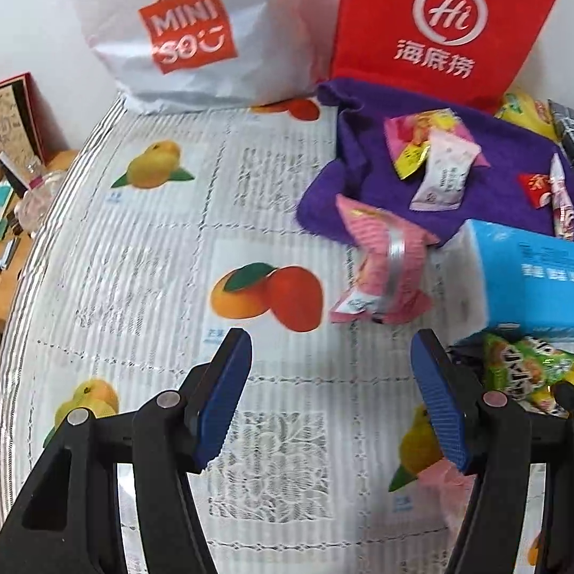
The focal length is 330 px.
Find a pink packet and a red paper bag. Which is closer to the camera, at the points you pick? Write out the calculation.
Pink packet: at (385, 293), depth ≈ 21.0 cm
Red paper bag: at (444, 7), depth ≈ 26.4 cm
Comparison: 21.0 < 26.4
Answer: pink packet
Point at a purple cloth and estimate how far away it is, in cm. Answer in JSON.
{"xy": [362, 173], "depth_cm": 29.9}
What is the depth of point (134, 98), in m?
0.31
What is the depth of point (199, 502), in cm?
14.8
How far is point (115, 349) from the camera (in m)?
0.19
